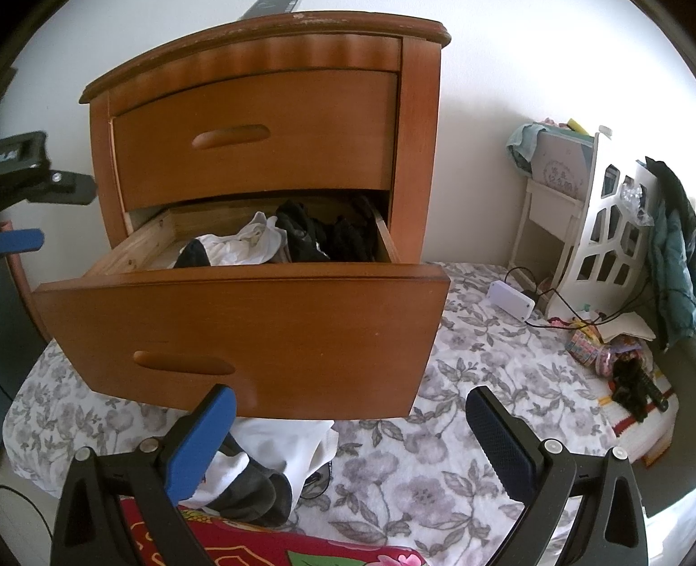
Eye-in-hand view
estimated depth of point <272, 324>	0.17 m
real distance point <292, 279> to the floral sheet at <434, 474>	0.30 m
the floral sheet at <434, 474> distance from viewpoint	0.27 m
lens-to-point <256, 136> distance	0.28 m
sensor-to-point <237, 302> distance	0.16 m
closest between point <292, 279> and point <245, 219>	Point <292, 279>
